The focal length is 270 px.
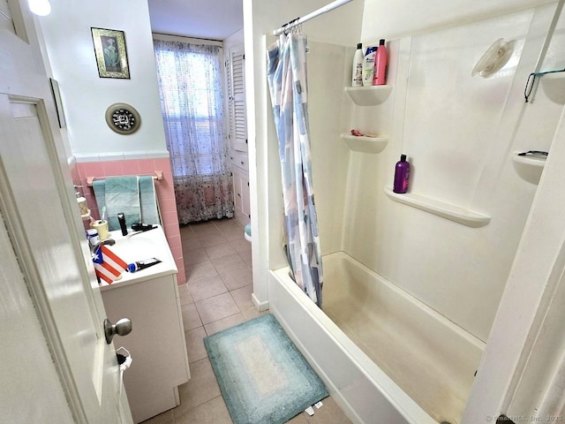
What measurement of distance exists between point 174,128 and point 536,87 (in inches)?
129

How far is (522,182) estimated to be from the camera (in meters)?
1.17

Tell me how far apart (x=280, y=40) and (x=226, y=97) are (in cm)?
215

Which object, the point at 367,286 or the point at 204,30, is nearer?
the point at 367,286

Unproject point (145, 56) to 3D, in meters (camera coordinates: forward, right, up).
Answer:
(1.90, -0.97, 1.10)

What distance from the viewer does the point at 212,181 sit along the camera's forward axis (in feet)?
12.3

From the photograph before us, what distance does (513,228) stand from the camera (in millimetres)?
1224

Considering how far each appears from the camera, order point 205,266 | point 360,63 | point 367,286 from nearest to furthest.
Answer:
1. point 360,63
2. point 367,286
3. point 205,266

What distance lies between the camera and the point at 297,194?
1.66 metres

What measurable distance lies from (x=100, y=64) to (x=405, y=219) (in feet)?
7.38

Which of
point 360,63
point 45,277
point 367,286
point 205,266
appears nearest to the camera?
point 45,277

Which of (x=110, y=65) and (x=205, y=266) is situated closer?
(x=110, y=65)

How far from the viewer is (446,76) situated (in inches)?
53.6

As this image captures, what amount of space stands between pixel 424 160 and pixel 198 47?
2.93 meters

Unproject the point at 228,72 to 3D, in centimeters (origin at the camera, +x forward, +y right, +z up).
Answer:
(329, -67, 171)

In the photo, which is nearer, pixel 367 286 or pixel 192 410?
pixel 192 410

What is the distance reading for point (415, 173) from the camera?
5.26 feet

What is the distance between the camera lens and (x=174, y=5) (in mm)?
2229

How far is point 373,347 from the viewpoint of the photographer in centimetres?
172

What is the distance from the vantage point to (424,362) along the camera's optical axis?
1.59m

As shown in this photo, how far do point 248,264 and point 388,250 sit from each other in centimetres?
150

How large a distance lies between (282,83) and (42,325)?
148cm

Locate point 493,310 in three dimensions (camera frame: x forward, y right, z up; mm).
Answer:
(1342, 1056, -494)
